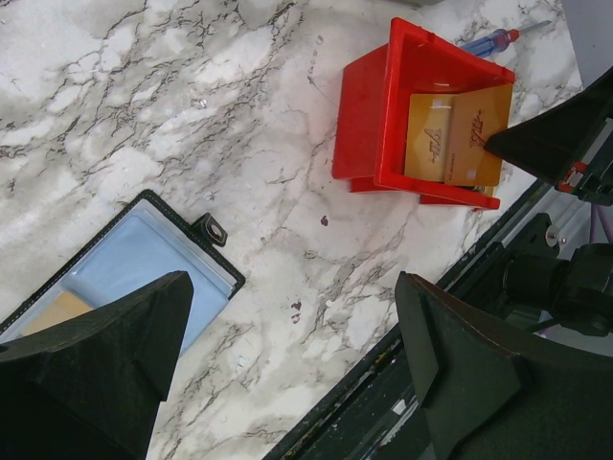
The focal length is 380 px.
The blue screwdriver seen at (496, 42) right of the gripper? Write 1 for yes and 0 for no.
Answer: 1
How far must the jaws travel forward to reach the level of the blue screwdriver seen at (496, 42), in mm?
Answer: 339
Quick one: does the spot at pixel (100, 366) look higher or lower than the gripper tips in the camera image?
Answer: lower
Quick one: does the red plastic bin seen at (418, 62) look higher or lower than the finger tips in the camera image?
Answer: higher
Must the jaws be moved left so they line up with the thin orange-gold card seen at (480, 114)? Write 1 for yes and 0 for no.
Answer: 0
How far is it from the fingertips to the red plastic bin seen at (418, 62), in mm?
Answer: 245
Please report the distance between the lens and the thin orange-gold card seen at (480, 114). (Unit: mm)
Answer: 334
